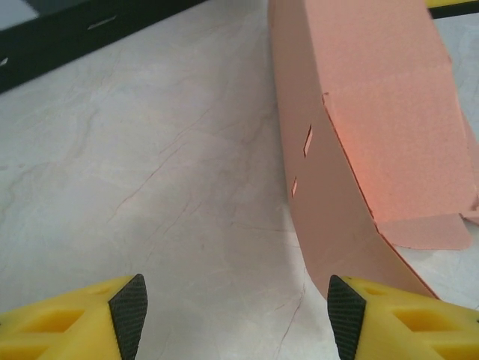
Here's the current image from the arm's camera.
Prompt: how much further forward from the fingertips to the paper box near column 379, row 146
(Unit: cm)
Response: 3

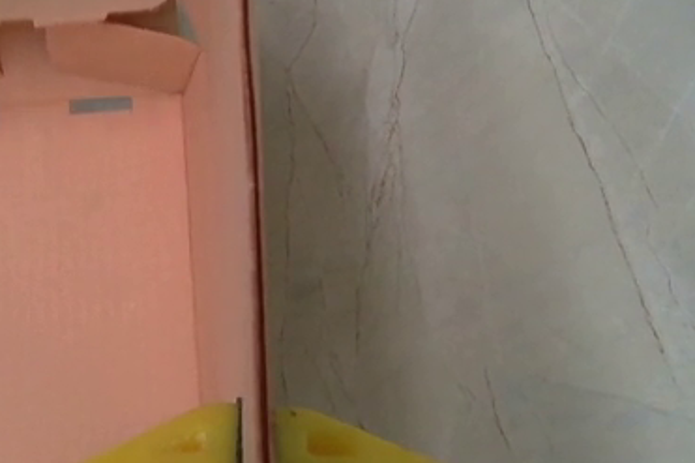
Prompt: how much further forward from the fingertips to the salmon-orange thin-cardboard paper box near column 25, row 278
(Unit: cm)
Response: 11

